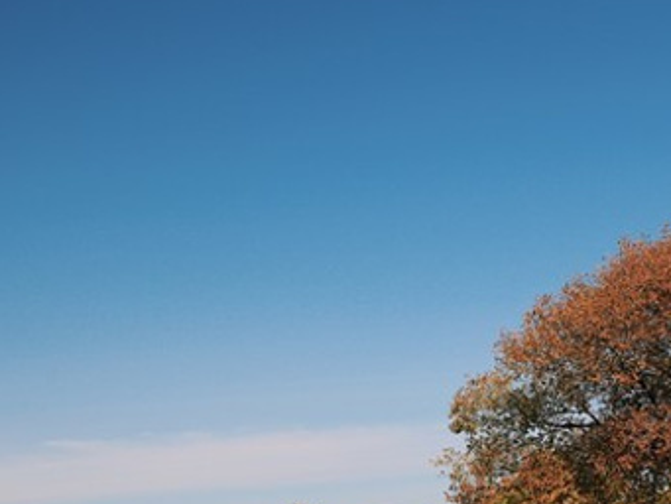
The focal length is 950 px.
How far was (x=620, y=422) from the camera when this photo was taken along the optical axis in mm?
28498

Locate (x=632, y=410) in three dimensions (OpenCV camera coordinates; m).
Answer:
(9.34, 5.00, 28.96)

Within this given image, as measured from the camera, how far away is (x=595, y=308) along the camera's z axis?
2951cm

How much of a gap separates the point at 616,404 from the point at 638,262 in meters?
4.65

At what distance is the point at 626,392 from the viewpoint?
29809mm

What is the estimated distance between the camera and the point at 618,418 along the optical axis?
94.9 feet

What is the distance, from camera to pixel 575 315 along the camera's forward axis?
2978cm

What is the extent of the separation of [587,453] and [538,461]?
1685 mm

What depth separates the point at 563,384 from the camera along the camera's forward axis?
30.6m

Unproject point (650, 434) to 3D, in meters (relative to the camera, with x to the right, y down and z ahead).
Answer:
(9.33, 5.42, 27.25)

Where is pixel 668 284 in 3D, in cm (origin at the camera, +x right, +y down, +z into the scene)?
(1025, 102, 2832)

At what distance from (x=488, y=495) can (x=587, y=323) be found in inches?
276

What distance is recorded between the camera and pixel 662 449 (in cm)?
2706

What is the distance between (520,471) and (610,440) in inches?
159

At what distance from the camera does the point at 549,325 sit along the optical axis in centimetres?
3093

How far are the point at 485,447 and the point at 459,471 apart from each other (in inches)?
47.4

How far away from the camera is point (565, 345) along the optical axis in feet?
98.9
